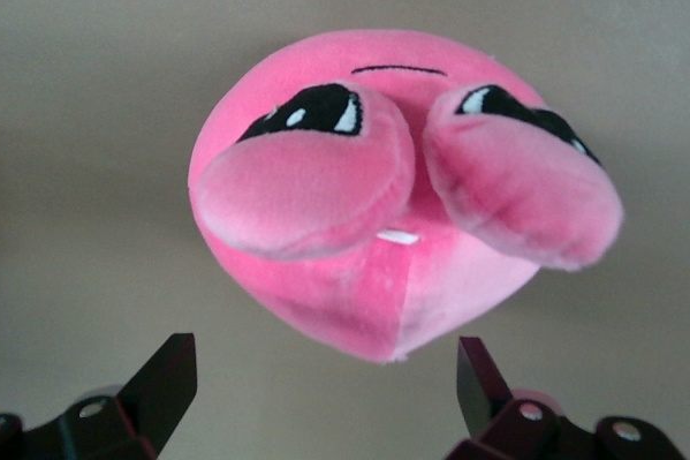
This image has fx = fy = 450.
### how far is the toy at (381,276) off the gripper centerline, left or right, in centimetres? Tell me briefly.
From here, 1.8 centimetres to the right.

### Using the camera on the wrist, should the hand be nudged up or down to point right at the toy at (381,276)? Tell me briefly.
Up.

